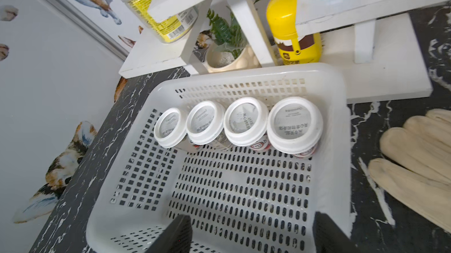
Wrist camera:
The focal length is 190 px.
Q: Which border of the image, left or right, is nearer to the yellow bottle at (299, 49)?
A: Right.
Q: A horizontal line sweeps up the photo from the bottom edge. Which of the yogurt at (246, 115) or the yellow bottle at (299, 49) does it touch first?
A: The yogurt.
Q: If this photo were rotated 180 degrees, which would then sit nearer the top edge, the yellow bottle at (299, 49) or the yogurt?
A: The yogurt.
